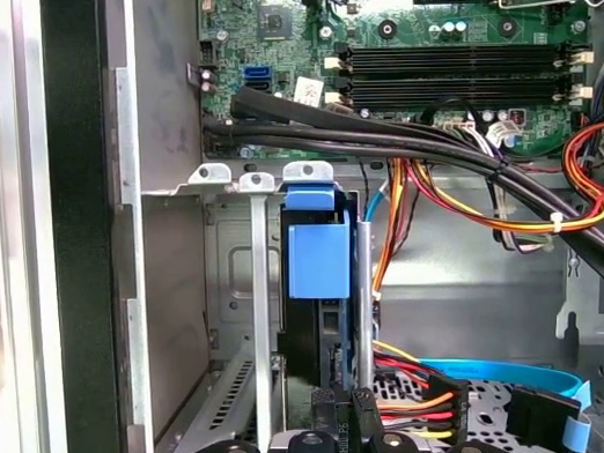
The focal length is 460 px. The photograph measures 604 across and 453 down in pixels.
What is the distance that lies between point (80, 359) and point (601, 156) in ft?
0.946

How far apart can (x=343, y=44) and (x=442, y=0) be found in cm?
6.8

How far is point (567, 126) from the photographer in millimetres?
284

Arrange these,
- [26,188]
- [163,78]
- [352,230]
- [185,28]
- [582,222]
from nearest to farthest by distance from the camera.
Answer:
[352,230], [582,222], [163,78], [185,28], [26,188]

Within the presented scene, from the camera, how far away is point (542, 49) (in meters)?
0.277

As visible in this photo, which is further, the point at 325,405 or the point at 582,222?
the point at 582,222

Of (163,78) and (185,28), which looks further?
(185,28)

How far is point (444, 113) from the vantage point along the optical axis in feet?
0.914

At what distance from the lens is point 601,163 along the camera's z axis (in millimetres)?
266

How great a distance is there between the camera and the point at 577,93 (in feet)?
0.871

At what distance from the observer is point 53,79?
145mm

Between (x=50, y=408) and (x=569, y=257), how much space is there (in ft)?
1.199

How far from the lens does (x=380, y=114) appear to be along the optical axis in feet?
0.940

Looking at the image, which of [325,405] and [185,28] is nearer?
[325,405]

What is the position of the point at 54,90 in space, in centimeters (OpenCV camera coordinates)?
(-7.8, -4.3, 14.6)

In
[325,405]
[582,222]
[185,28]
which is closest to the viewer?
[325,405]

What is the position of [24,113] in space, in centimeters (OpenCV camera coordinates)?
(-19.6, -8.0, 32.7)

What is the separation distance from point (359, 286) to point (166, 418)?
0.124 m

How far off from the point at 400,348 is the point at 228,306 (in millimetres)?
124

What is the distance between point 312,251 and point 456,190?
18.3 centimetres

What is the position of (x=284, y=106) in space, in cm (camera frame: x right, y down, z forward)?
(-0.9, -6.0, 23.0)

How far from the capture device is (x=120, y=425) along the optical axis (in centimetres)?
15.4

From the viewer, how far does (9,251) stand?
33.4 centimetres
